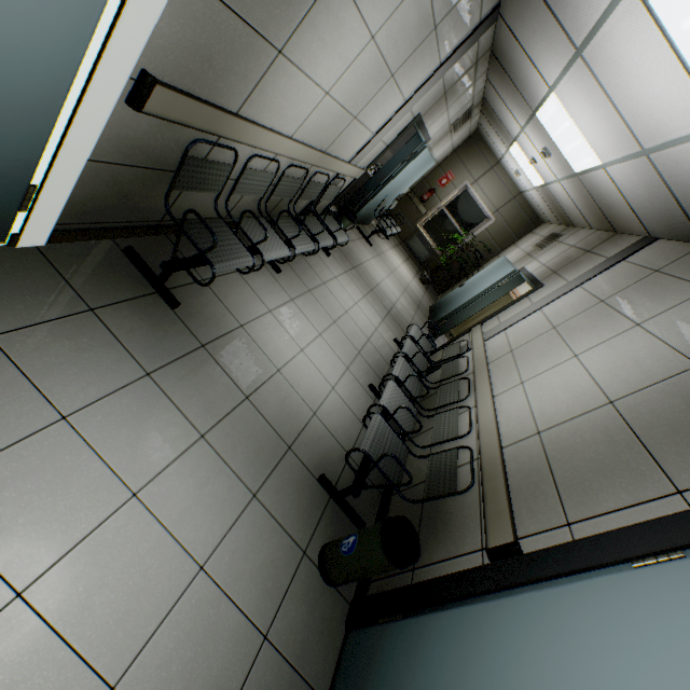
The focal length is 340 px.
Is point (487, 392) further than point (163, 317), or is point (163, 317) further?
point (487, 392)

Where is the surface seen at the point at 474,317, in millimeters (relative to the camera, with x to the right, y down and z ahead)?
(3018, -639, 8016)

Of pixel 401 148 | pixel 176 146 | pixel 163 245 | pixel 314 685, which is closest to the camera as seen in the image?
pixel 314 685

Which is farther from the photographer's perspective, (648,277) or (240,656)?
(648,277)

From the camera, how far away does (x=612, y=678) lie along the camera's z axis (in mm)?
1182

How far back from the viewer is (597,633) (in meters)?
1.31

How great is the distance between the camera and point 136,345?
2148 mm

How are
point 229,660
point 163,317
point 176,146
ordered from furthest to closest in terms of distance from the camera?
point 163,317 → point 176,146 → point 229,660

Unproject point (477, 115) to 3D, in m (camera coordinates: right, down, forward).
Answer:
(2.88, -5.00, 7.53)

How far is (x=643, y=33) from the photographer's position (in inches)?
84.0

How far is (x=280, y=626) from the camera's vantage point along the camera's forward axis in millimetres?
1876

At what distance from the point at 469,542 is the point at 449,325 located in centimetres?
562

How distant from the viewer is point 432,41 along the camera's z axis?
3.26 m

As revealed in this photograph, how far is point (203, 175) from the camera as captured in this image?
2420mm

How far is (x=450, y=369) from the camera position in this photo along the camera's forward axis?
14.6ft

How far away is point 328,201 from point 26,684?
197 inches

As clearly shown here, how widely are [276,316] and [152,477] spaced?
196cm

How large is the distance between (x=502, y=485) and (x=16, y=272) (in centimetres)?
309

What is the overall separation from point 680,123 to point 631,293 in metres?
1.41

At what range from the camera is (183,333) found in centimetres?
248

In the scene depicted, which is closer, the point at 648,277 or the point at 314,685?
the point at 314,685

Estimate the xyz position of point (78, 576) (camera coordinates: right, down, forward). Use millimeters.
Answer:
(-1082, 938, 1399)

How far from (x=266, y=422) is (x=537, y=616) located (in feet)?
6.24
